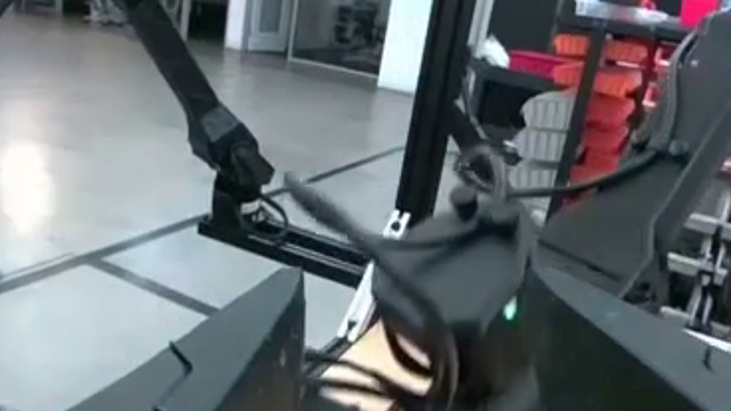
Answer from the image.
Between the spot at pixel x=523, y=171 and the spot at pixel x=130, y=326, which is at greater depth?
the spot at pixel x=523, y=171

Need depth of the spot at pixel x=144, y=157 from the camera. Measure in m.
3.85m

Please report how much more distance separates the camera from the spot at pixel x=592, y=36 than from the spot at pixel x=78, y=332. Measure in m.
0.32m

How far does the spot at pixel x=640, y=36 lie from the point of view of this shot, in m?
2.25m

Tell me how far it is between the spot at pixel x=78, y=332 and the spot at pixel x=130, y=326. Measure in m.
0.16m

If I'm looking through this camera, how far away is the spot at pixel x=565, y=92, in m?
2.56m

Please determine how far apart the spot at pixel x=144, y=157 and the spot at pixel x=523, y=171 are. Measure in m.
2.32m

